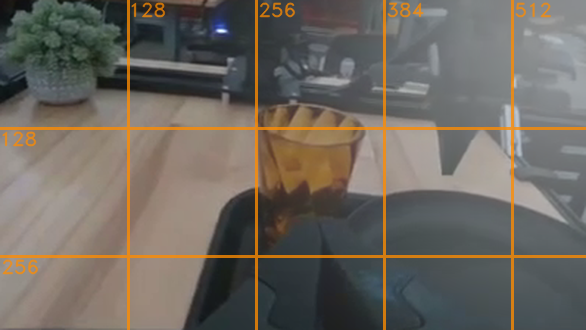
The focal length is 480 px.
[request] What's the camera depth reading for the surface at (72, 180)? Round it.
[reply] 52 cm
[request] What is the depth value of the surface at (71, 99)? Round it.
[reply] 70 cm
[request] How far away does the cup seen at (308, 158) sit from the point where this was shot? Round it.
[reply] 39 cm
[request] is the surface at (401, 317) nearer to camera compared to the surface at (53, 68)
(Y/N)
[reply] Y
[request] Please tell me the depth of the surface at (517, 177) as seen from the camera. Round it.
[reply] 65 cm
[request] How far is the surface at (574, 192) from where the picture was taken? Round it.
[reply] 81 cm
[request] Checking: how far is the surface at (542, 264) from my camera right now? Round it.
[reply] 43 cm
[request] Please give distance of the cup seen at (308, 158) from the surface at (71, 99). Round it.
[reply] 48 cm
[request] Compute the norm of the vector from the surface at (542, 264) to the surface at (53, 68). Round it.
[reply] 65 cm
